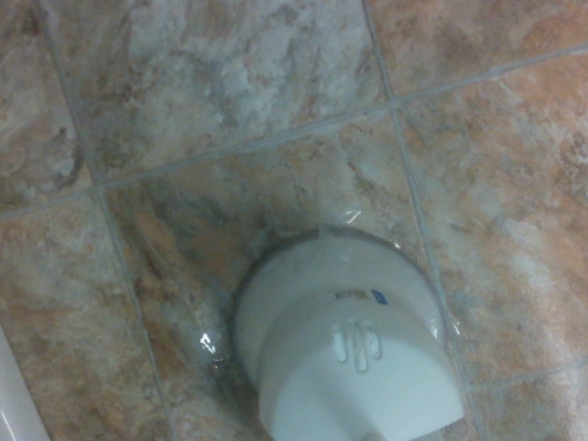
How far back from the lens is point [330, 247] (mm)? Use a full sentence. The depth at point [330, 247] is 456 mm.
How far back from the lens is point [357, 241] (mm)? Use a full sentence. The depth at point [357, 241] is 469 mm.
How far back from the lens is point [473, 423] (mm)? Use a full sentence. The depth at point [473, 423] is 497 mm.
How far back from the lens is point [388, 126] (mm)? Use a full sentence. The depth at point [388, 126] is 472 mm.
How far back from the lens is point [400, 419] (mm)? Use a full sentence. The depth at point [400, 419] is 304 mm.
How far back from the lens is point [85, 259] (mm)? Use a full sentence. The depth at point [85, 259] is 480 mm.
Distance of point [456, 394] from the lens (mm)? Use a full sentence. From the lens, point [456, 394] is about 325 mm away.
